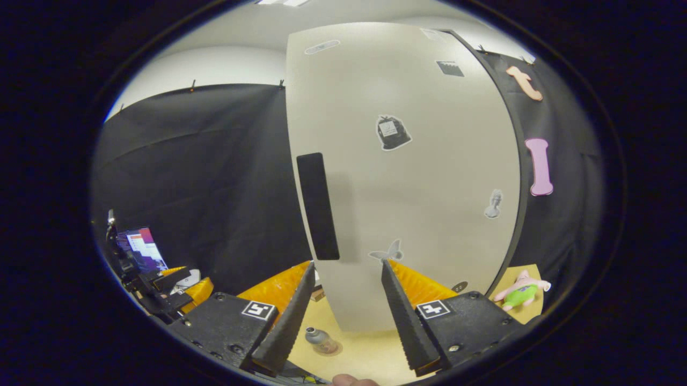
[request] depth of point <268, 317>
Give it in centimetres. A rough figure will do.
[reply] 6cm
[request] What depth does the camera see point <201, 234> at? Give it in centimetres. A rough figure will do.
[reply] 67cm
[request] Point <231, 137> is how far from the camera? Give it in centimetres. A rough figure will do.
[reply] 72cm
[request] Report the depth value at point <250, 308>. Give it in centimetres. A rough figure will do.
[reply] 6cm
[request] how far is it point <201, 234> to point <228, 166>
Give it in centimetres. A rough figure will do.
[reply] 45cm
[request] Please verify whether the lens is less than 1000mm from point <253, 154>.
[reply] yes
